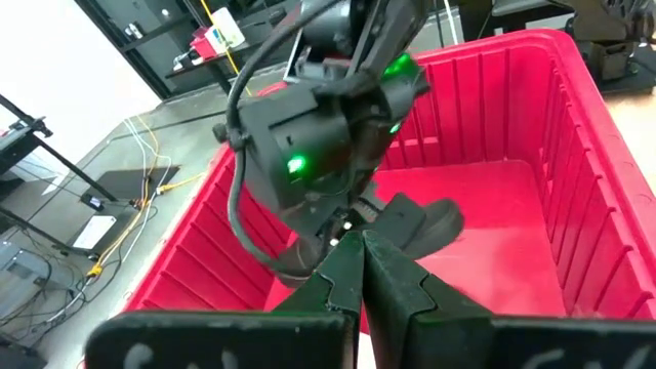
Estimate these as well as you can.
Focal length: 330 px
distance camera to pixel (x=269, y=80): 370.3 centimetres
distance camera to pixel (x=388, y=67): 24.1 centimetres
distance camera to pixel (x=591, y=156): 26.9 centimetres
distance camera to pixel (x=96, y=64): 438.4 centimetres
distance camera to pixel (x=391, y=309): 7.1 centimetres
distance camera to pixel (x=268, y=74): 369.6 centimetres
